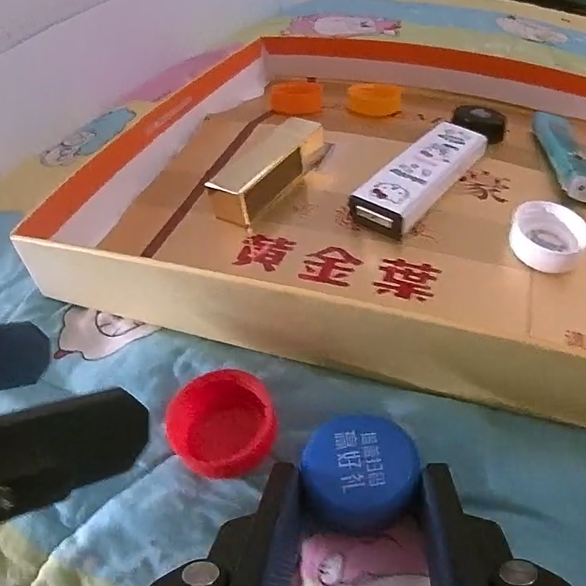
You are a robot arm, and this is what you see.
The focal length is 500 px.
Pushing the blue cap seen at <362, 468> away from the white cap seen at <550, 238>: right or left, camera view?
left
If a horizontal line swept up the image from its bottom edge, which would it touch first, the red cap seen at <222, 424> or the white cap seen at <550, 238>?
the red cap
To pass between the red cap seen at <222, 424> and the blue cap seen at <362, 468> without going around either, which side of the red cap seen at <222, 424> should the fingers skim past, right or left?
right
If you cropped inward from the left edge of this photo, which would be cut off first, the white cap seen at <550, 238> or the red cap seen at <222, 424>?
the red cap
